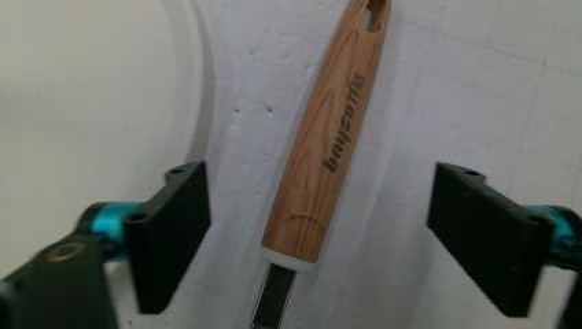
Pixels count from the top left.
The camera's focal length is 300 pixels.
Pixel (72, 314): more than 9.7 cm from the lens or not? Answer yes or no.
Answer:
No
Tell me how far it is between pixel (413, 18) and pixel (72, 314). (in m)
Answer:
0.155
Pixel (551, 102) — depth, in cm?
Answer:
12.6
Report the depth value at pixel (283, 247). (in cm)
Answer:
9.7
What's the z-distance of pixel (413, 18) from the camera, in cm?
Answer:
13.5
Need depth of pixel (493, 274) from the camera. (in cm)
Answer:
7.0
